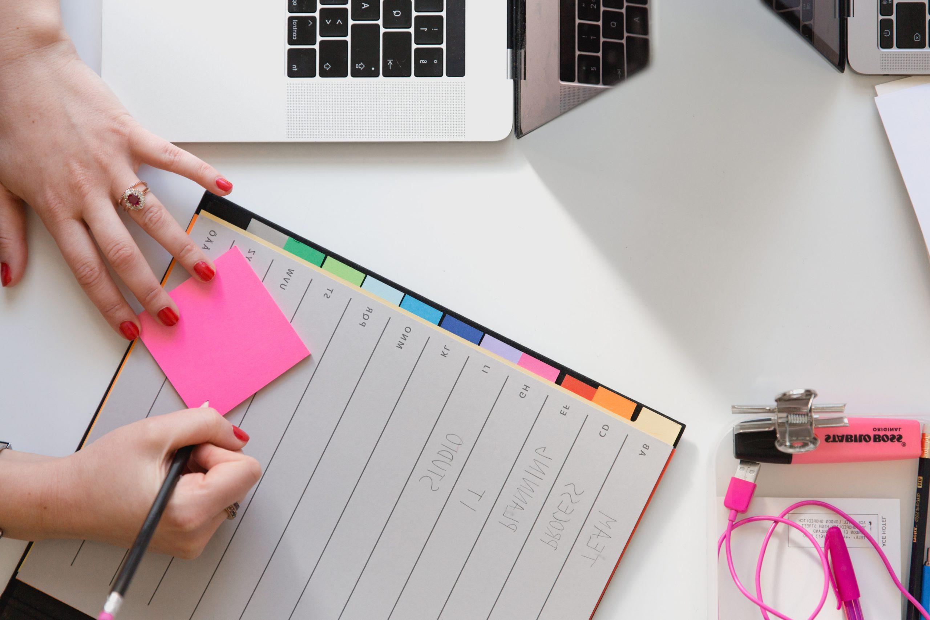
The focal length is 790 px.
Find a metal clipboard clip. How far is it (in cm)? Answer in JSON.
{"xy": [792, 419], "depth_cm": 44.3}
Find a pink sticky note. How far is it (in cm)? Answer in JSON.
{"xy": [222, 336], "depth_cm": 46.2}
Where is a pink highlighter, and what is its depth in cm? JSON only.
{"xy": [837, 442], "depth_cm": 45.7}
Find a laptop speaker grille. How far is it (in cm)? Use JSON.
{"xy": [376, 110], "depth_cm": 46.2}
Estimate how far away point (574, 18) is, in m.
0.431
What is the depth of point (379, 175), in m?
0.474
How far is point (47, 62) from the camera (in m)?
0.453
